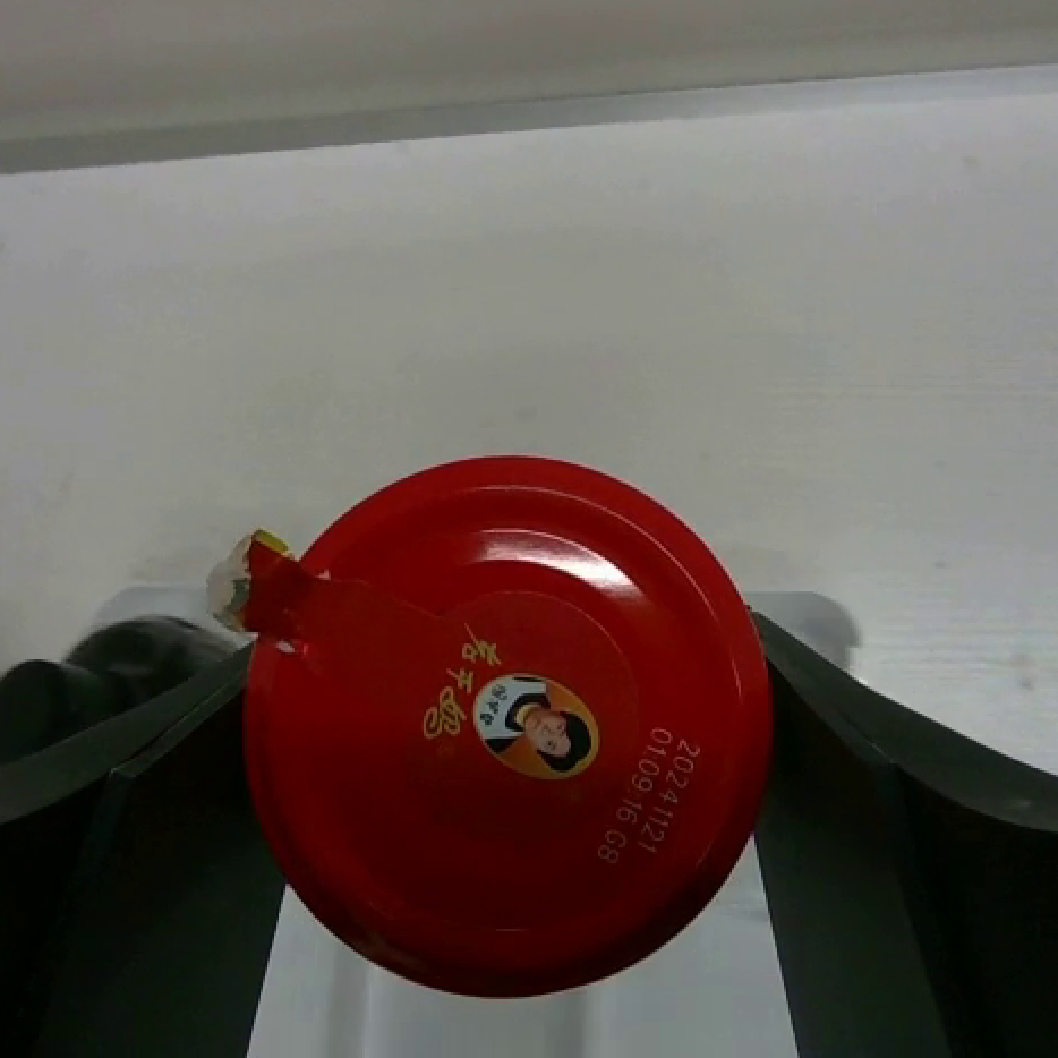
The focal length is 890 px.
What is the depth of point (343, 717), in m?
0.103
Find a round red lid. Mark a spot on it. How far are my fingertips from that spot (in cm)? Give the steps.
Where the fingertips would meet: pixel (524, 637), depth ≈ 14.9 cm
Round red lid: pixel (508, 818), depth ≈ 10.0 cm
Forward = object depth - fingertip depth = 10.0 - 14.9 = -4.9 cm
Right of the fingertips ≈ 0.0 cm
Down from the fingertips ≈ 1.4 cm
Distance = √(forward² + right² + down²) = √((-4.9)² + 0.0² + 1.4²) = 5.1 cm
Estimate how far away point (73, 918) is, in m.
0.072
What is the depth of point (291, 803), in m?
0.102
